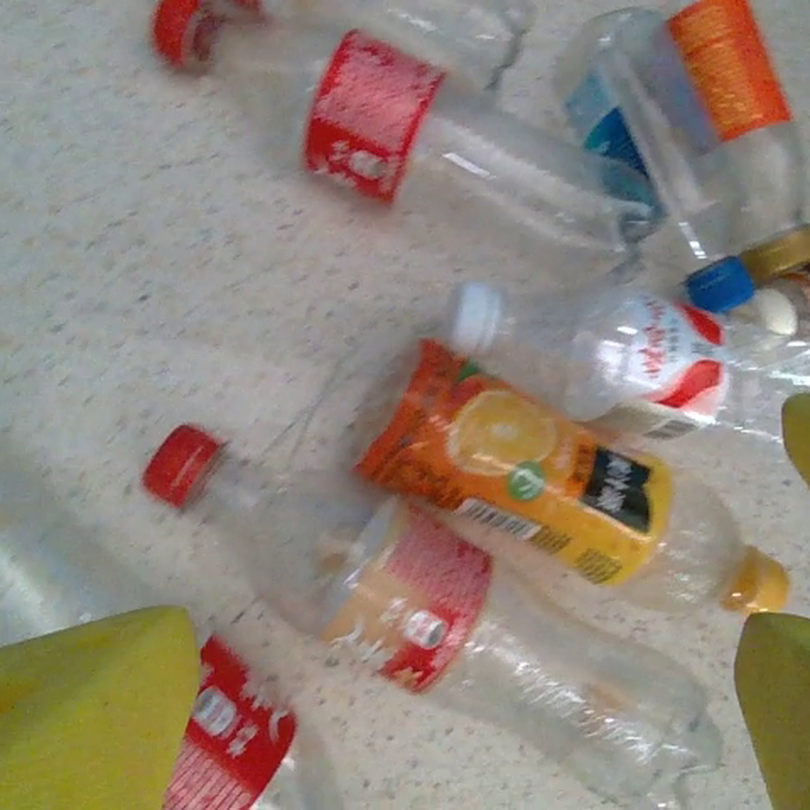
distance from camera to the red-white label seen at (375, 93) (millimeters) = 274
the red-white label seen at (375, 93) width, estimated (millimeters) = 43
